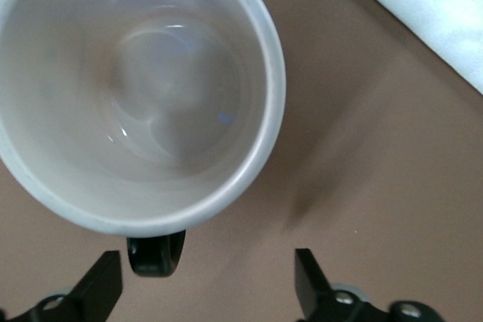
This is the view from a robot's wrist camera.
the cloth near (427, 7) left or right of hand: Right.
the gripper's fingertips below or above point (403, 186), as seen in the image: Below.
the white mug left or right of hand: Left.
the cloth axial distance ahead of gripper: 2.5 cm.
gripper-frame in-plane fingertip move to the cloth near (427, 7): Right 12.4 cm; up 13.5 cm.
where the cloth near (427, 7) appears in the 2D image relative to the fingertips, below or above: Above.
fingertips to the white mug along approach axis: 2.2 cm.
